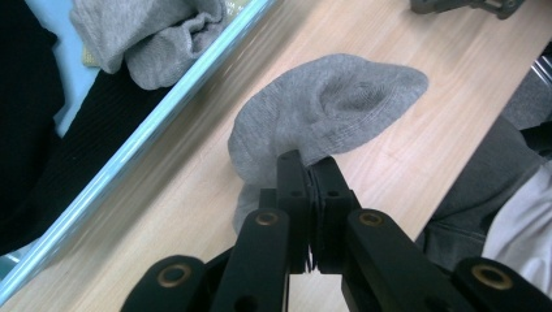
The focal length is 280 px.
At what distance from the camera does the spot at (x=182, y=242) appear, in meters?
Maybe 0.206 meters.
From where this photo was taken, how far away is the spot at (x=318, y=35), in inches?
About 8.9 inches from the camera.
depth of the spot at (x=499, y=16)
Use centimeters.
Roughly 21.5 centimeters.
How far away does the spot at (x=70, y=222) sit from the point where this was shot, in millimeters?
115 millimeters.
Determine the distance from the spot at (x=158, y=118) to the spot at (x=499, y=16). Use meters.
I'd say 0.257 meters.
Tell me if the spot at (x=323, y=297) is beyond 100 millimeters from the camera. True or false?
True
